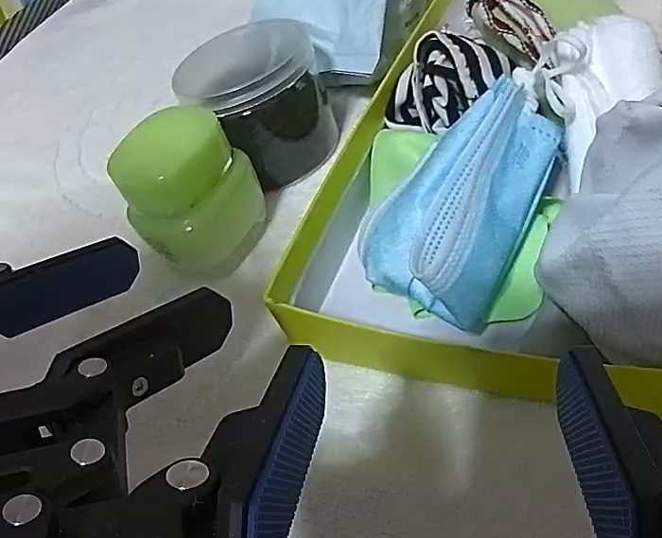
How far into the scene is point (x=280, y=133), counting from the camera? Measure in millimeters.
259 millimeters.

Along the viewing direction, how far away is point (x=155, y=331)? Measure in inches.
5.6 inches.

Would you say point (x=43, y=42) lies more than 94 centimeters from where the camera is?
No.

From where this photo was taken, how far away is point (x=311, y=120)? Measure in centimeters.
26.9 centimeters.

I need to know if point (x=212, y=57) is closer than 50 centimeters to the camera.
Yes.

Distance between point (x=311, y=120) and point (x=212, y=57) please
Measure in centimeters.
6.1 centimeters.

